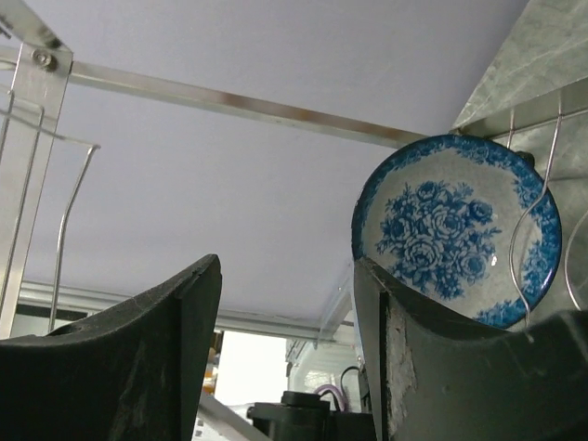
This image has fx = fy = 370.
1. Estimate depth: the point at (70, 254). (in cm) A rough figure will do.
65
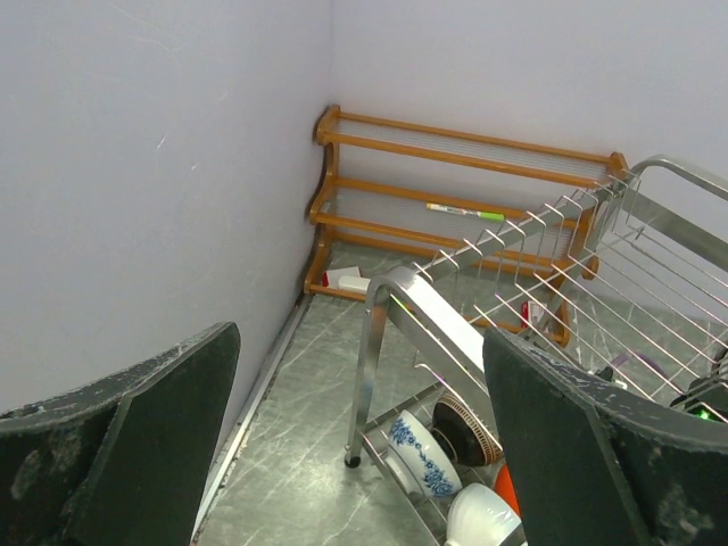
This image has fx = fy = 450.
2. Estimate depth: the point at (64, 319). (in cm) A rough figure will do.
30
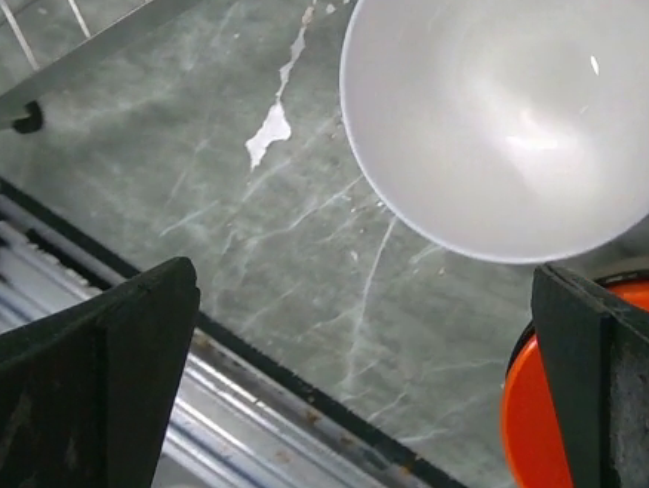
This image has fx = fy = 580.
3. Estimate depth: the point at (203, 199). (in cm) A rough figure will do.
33
